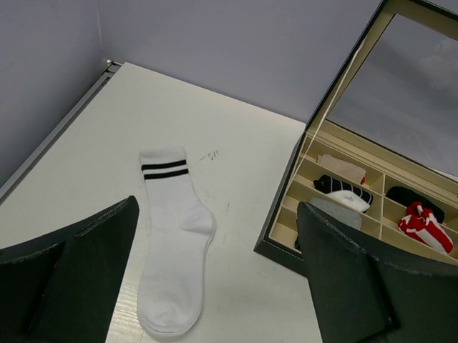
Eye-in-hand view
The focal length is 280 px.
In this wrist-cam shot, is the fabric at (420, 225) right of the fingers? yes
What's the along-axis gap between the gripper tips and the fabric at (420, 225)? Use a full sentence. The fingertips would come level with the fabric at (420, 225) after a forward move of 5.4 inches.
